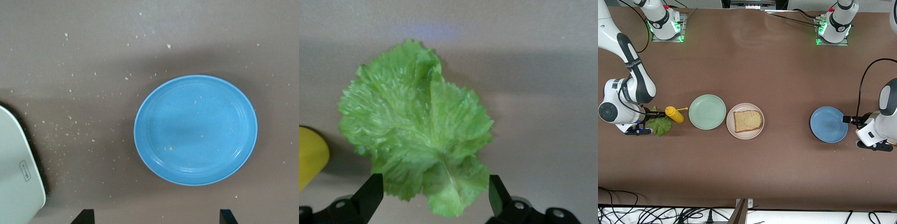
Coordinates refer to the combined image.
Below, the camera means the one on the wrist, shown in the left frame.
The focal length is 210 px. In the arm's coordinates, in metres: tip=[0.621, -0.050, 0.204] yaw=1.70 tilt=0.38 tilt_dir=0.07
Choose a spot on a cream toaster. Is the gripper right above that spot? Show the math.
Cream toaster: pixel (14, 180)
Spot straight below the gripper: (167, 115)
Gap right in the image ≈ -0.241 m
Gap up in the image ≈ -0.080 m
Image right, in the arm's axes = (cos(yaw), sin(yaw)) = (cos(1.70), sin(1.70)) = (-0.129, 0.992)
Image up, in the arm's axes = (-sin(yaw), cos(yaw)) = (-0.992, -0.129)
Move = gap right × image right + gap up × image up = -0.241 × (-0.129, 0.992) + (-0.080) × (-0.992, -0.129) = (0.110, -0.229) m
Goal = tip + move = (0.621, -0.050) + (0.110, -0.229) = (0.731, -0.279) m
Distance to move = √(0.110² + (-0.229)²) = 0.254 m
Lined up (within 0.02 m)? 0.254 ≥ 0.02, so no
